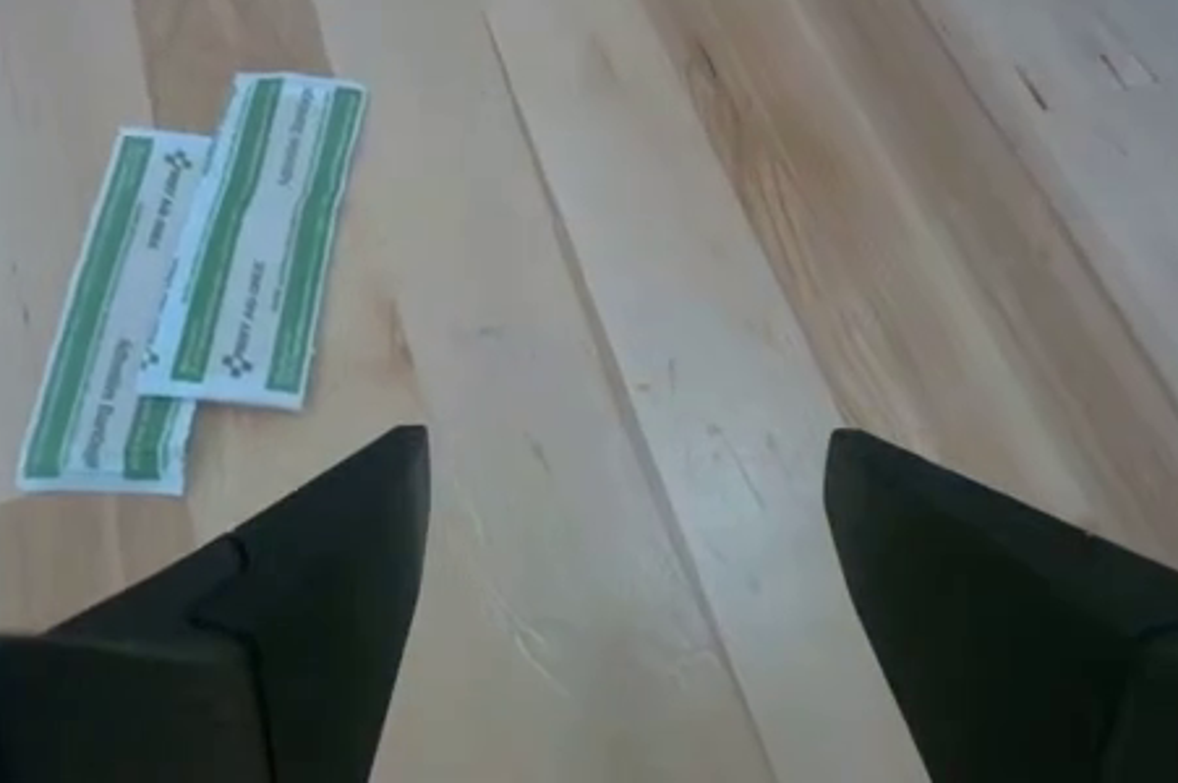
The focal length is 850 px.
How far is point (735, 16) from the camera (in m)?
0.237
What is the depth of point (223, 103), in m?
0.217
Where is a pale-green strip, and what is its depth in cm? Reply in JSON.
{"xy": [111, 238], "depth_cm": 19.9}
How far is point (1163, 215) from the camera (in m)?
0.217
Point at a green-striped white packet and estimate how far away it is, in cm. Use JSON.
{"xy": [231, 351], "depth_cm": 18.9}
